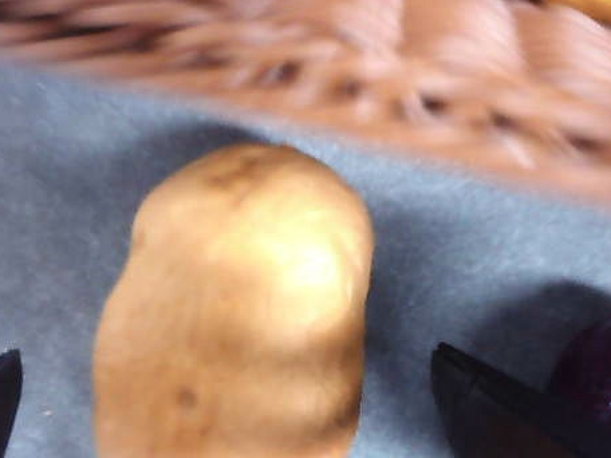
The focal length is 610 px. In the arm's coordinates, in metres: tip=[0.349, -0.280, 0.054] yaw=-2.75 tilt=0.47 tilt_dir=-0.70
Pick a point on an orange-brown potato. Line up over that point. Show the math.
Orange-brown potato: at (237, 339)
Going straight down, the gripper lands at: (228, 367)
Gap right in the picture ≈ 0.006 m
Gap up in the picture ≈ 0.008 m
Picture right, in the arm's axes = (cos(yaw), sin(yaw)) = (cos(-2.75), sin(-2.75)) = (-0.924, -0.382)
Picture up, in the arm's axes = (-sin(yaw), cos(yaw)) = (0.382, -0.924)
Move = gap right × picture right + gap up × picture up = 0.006 × (-0.924, -0.382) + 0.008 × (0.382, -0.924) = (-0.002, -0.010) m
New position = tip + move = (0.349, -0.280) + (-0.002, -0.010) = (0.347, -0.290) m
Distance to move = √((-0.002)² + (-0.010)²) = 0.010 m
Lined up to begin with (within 0.02 m)? 0.010 < 0.02, so yes
